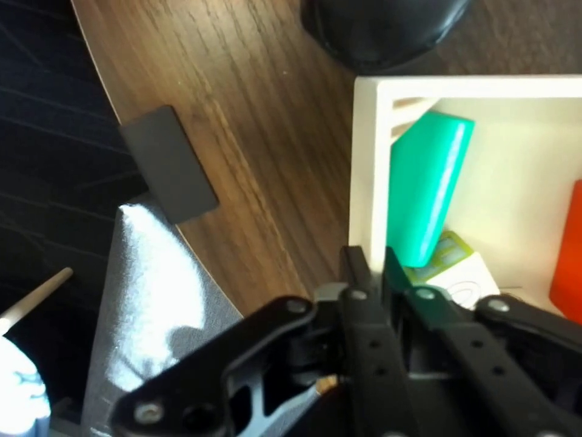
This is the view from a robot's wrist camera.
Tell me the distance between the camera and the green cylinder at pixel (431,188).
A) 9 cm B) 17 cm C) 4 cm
B)
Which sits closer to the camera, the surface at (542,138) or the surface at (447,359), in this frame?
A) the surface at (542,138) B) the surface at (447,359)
B)
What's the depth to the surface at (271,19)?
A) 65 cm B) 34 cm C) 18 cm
C)
